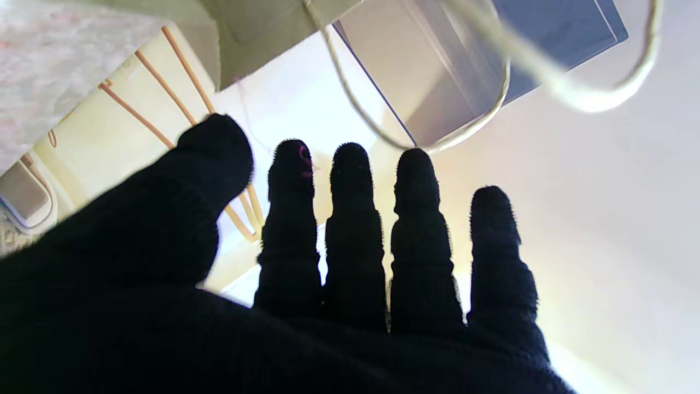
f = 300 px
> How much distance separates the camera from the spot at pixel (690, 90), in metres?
The spot at pixel (690, 90) sits about 0.42 metres away.
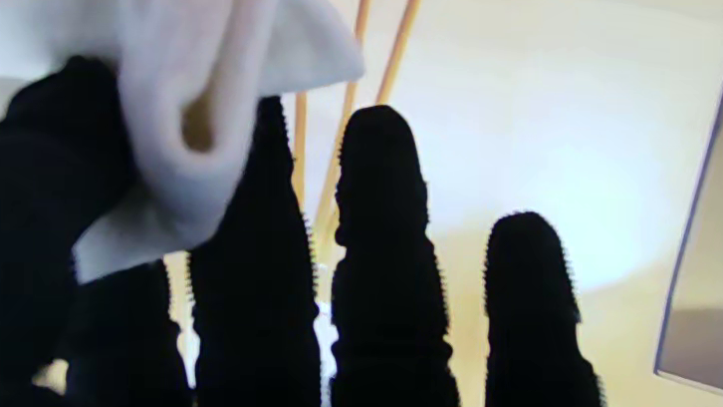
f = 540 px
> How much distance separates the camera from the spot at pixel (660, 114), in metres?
The spot at pixel (660, 114) sits about 0.49 metres away.
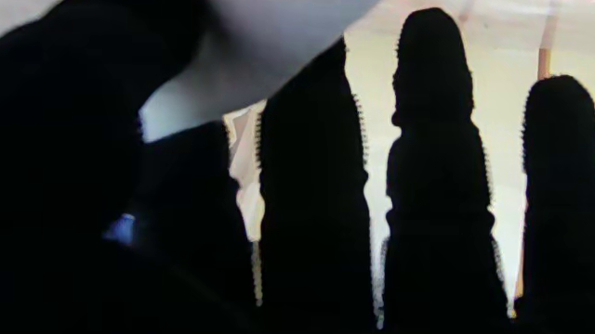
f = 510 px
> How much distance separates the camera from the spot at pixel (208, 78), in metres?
The spot at pixel (208, 78) sits about 0.10 metres away.
